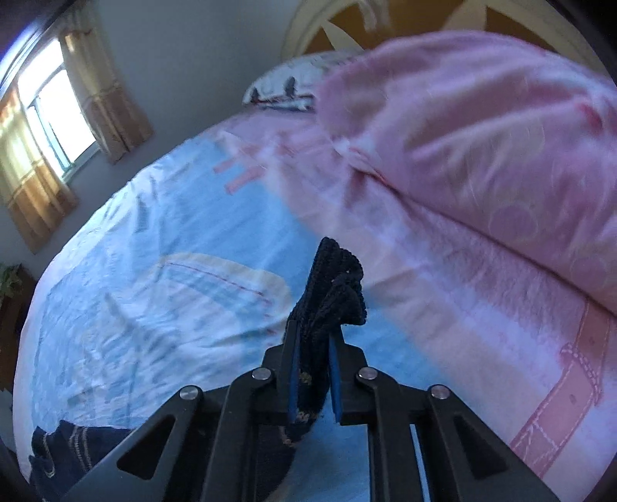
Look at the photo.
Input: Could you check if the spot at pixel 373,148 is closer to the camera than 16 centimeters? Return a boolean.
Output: false
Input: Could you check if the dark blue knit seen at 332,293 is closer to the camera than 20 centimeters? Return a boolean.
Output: true
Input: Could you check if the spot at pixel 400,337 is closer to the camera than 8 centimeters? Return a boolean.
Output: false
